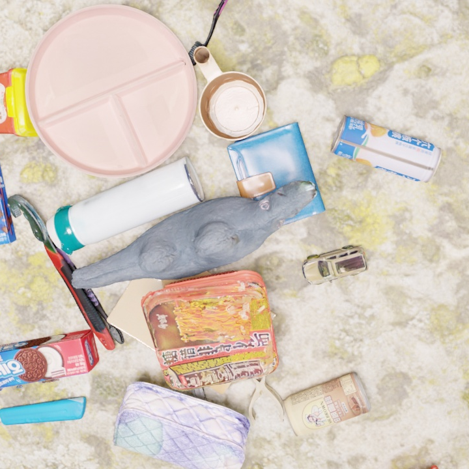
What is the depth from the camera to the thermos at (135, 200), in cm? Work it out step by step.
Edge pixels: (50, 238), (198, 177)
Actual size parallel to the image plane ~ 22.7 cm
Size in the image = sqrt((198 - 50)**2 + (238 - 177)**2) = 160 px
Focal length ~ 600 px
Distance = focal length * actual size / size in the image = 600 * 22.7 / 160 = 85.1 cm
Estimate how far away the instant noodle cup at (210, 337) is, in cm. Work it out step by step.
Edge pixels: (151, 338), (272, 316)
Actual size parallel to the image plane ~ 16.8 cm
Size in the image = sqrt((272 - 151)**2 + (338 - 316)**2) = 123 px
Distance = focal length * actual size / size in the image = 600 * 16.8 / 123 = 82.0 cm
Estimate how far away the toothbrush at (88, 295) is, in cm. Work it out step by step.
Edge pixels: (50, 249), (116, 344)
Actual size parallel to the image plane ~ 17.3 cm
Size in the image = sqrt((116 - 50)**2 + (344 - 249)**2) = 116 px
Distance = focal length * actual size / size in the image = 600 * 17.3 / 116 = 89.5 cm
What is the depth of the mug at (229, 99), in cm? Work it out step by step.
Edge pixels: (207, 48), (207, 129)
Actual size parallel to the image plane ~ 10.6 cm
Size in the image = 129 - 48 = 81 px
Distance = focal length * actual size / size in the image = 600 * 10.6 / 81 = 78.5 cm
